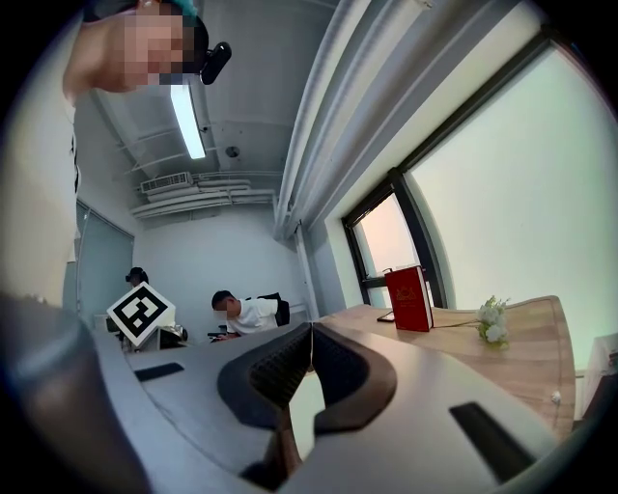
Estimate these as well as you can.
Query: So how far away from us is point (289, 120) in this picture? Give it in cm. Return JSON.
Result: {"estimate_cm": 170.6}
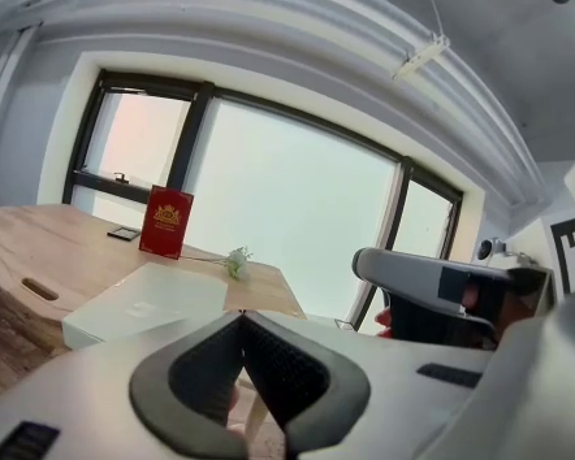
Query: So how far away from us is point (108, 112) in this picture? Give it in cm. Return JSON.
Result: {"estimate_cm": 92.7}
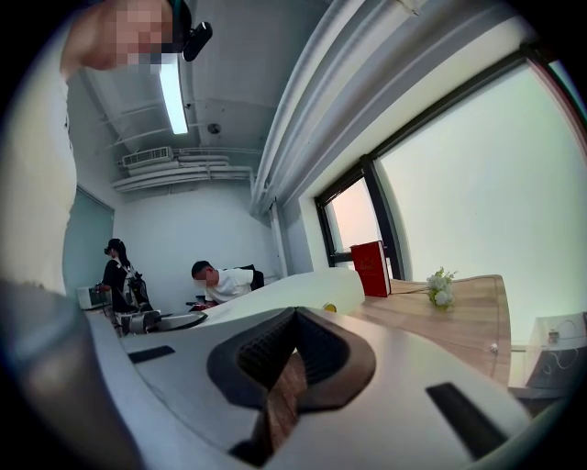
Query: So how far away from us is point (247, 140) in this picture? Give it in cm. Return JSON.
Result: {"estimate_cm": 227.7}
